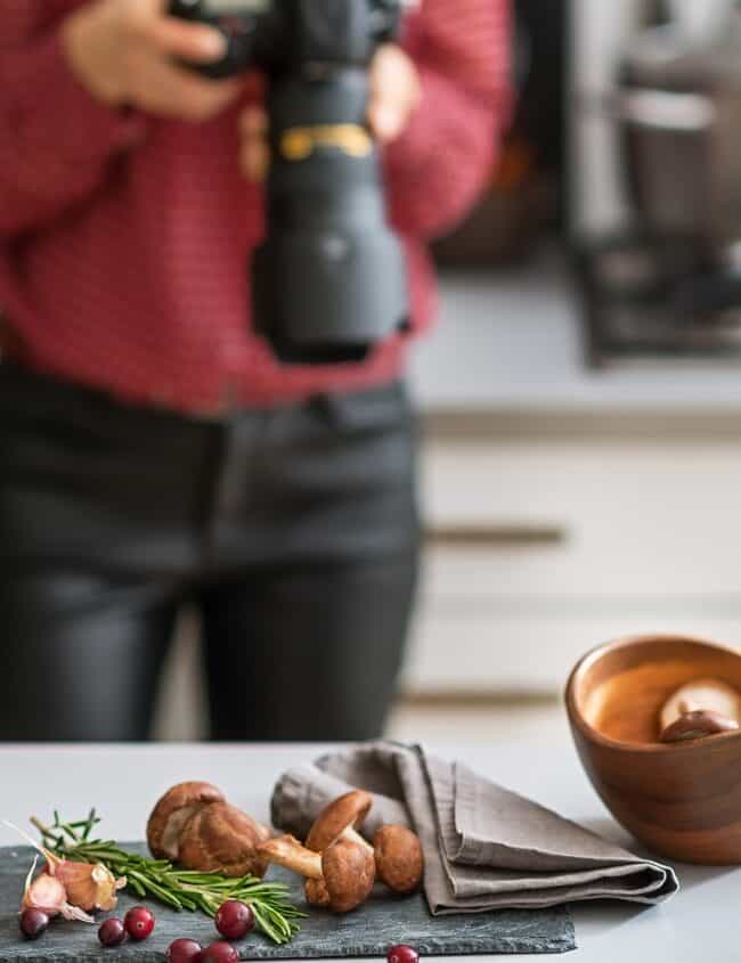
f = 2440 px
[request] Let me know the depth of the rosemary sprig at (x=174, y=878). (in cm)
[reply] 132.2 cm
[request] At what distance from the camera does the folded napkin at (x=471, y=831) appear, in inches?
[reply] 53.3 in
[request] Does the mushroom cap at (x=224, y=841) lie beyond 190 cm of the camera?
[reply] No
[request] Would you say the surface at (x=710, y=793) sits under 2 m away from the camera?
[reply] Yes
